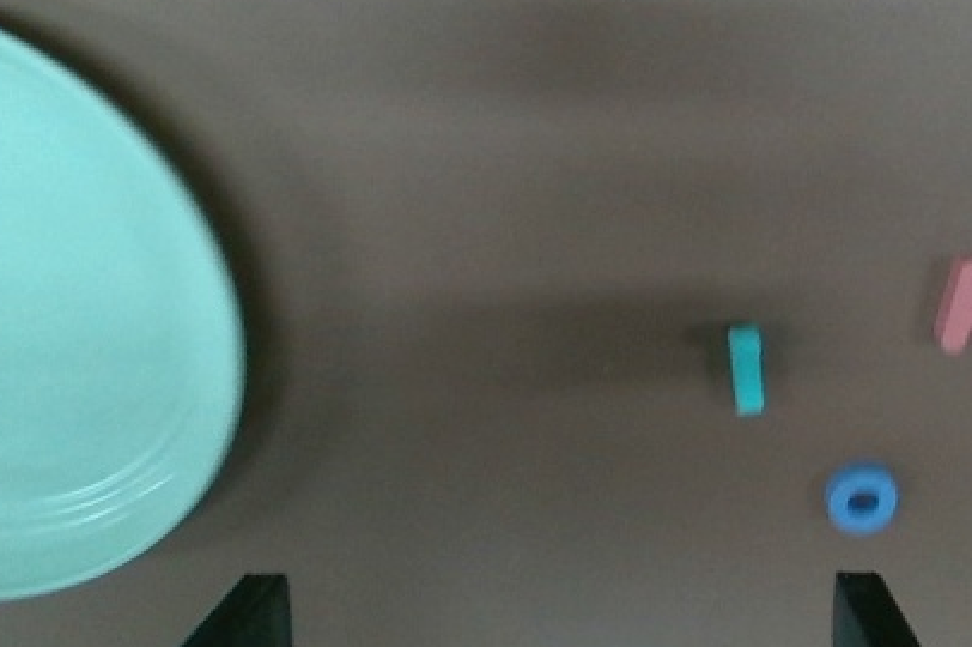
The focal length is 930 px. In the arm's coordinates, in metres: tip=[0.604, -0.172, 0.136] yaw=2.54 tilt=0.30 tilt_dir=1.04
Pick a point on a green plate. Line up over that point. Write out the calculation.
Green plate: pixel (49, 327)
Going straight down, the gripper lands at: (578, 268)
Gap right in the image ≈ -0.170 m
Gap up in the image ≈ -0.012 m
Image right, in the arm's axes = (cos(yaw), sin(yaw)) = (cos(2.54), sin(2.54)) = (-0.824, 0.566)
Image up, in the arm's axes = (-sin(yaw), cos(yaw)) = (-0.566, -0.824)
Move = gap right · image right + gap up · image up = -0.170 · (-0.824, 0.566) + (-0.012) · (-0.566, -0.824) = (0.147, -0.086) m
Goal = tip + move = (0.604, -0.172) + (0.147, -0.086) = (0.751, -0.258) m
Length of the move = √(0.147² + (-0.086)²) = 0.170 m
Lined up before the move (within 0.02 m)? 0.170 ≥ 0.02, so no
